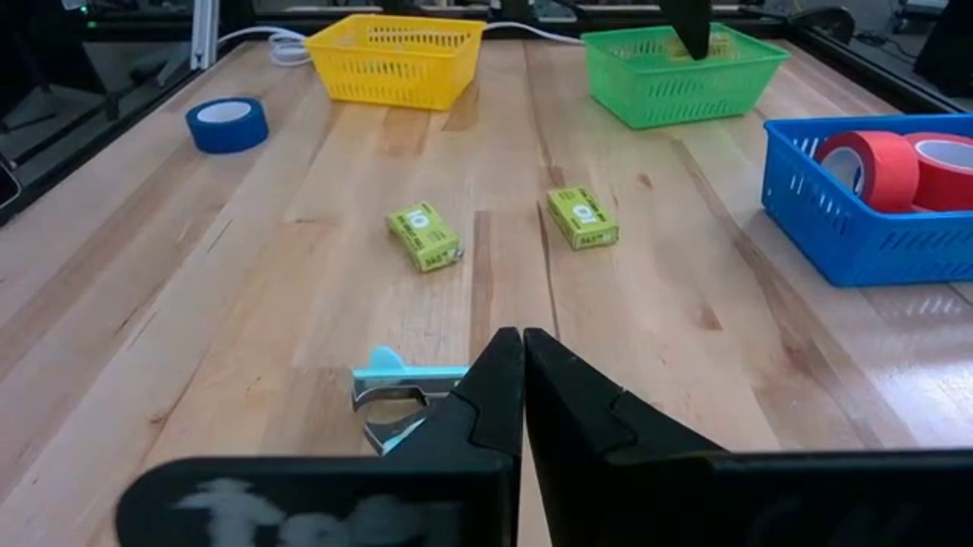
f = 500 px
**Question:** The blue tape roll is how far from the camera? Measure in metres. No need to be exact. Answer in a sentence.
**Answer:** I'd estimate 0.40 m.

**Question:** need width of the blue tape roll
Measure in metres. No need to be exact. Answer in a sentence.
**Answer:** I'd say 0.06 m.

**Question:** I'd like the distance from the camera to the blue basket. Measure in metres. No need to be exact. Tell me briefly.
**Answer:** 0.25 m.

